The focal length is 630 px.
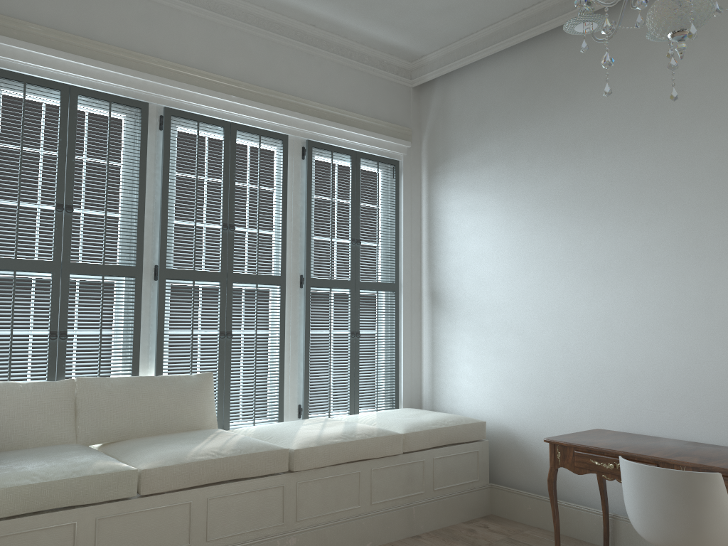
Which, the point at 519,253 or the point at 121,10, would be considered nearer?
the point at 121,10

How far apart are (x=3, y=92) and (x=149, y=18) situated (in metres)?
0.95

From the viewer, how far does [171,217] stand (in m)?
3.80

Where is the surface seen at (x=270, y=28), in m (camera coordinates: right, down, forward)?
(-0.63, -1.64, 4.24)

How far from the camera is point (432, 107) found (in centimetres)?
501

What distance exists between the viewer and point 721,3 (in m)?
3.35

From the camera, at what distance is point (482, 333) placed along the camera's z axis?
4488 millimetres

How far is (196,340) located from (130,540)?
1284 millimetres

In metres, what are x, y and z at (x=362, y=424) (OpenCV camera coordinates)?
(-0.01, 0.92, 3.82)

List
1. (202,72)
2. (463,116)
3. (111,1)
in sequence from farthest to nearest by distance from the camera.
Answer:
(463,116) > (202,72) > (111,1)

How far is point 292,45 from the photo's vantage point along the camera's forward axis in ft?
14.3

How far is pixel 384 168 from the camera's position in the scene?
16.1 ft

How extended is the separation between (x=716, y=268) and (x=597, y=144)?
1.04 metres

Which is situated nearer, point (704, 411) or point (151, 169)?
point (704, 411)

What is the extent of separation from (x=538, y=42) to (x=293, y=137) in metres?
1.78

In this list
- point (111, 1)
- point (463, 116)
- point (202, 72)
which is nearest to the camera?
point (111, 1)

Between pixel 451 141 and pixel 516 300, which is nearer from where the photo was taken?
pixel 516 300

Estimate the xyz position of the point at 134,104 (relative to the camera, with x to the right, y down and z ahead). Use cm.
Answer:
(-132, -97, 363)

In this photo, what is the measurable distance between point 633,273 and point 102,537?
120 inches

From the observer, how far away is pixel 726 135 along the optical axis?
3.30 meters

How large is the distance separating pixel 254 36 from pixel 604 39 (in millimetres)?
2961

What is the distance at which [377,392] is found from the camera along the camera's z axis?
4.64 metres

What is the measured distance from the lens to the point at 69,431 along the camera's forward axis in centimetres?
318
